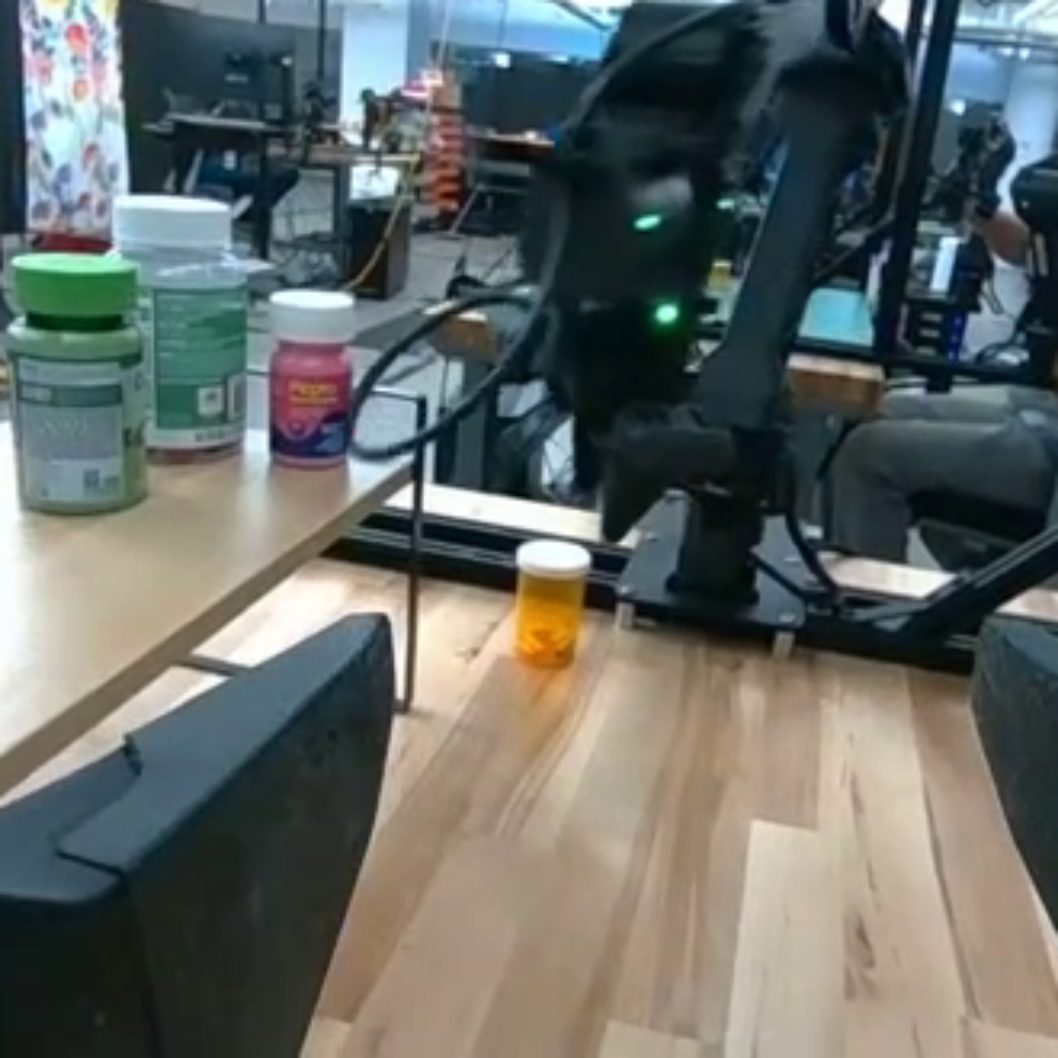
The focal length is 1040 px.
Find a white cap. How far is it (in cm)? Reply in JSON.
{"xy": [309, 309], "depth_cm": 48.1}
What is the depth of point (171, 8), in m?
4.536
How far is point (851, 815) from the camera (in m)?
0.544
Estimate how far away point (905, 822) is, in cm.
54.3
